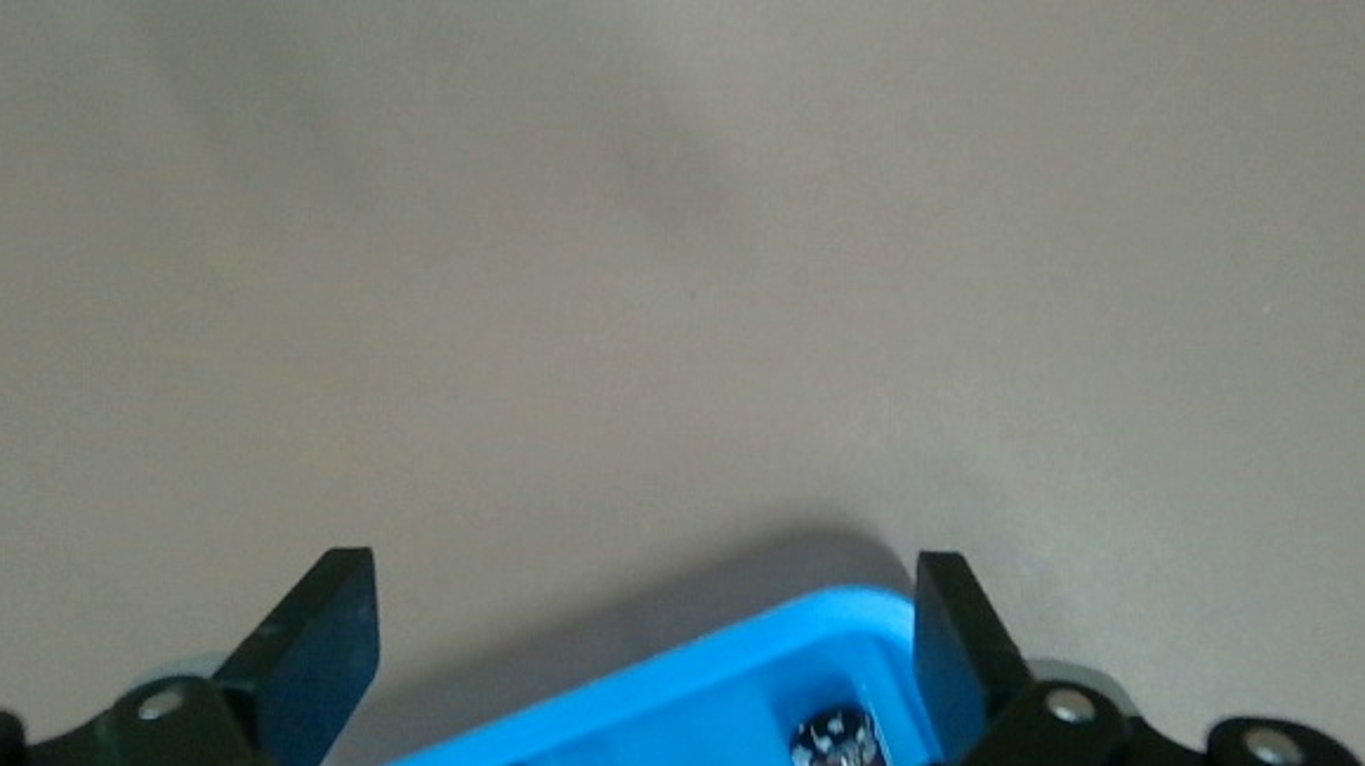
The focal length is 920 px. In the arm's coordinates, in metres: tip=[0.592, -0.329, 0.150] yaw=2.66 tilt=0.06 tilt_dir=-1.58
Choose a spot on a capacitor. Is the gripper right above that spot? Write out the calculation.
Capacitor: at (835, 753)
Where the gripper would land: (687, 417)
Error right in the picture ~ 0.047 m
Error up in the picture ~ -0.104 m
Picture right, in the arm's axes = (cos(yaw), sin(yaw)) = (cos(2.66), sin(2.66)) = (-0.886, 0.463)
Picture up, in the arm's axes = (-sin(yaw), cos(yaw)) = (-0.463, -0.886)
Move = error right * picture right + error up * picture up = 0.047 * (-0.886, 0.463) + (-0.104) * (-0.463, -0.886) = (0.007, 0.114) m
New position = tip + move = (0.592, -0.329) + (0.007, 0.114) = (0.599, -0.215) m
Length of the move = sqrt(0.007**2 + 0.114**2) = 0.114 m
Lined up (within 0.02 m)? 0.114 >= 0.02, so no
